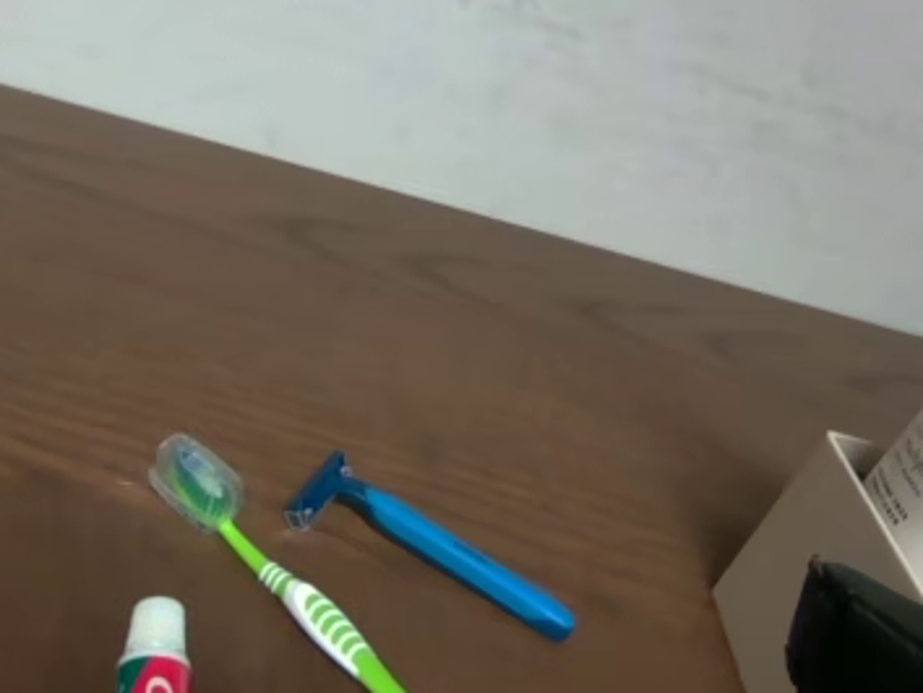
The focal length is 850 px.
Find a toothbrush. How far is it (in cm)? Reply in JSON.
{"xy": [194, 480], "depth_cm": 31.5}
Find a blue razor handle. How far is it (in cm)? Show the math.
Pixel: (397, 519)
Endpoints: (342, 485), (569, 629)
Apparent size = sqrt((569 - 342)^2 + (629 - 485)^2) = 269 px
Physical size ≈ 10.1 cm
Depth = focal length * physical size / apparent size = 850 * 10.1 / 269 = 31.9 cm
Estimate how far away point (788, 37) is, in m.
0.550
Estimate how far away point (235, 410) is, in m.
0.375
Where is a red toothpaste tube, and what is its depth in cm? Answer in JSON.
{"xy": [152, 673], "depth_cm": 23.9}
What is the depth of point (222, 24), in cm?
56.7
